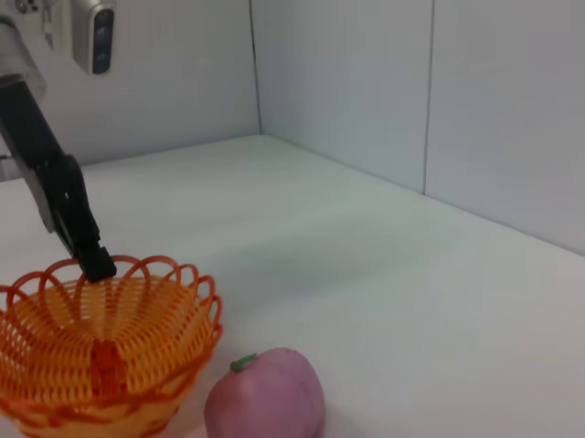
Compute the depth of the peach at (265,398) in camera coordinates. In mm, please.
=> Roughly 274 millimeters.
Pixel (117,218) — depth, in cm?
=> Roughly 60.6 centimeters.
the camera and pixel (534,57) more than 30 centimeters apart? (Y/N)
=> Y.
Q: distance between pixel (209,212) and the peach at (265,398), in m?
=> Roughly 0.358 meters.
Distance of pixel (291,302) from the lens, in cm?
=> Roughly 42.8 centimeters.
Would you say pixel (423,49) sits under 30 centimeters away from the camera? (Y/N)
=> N.
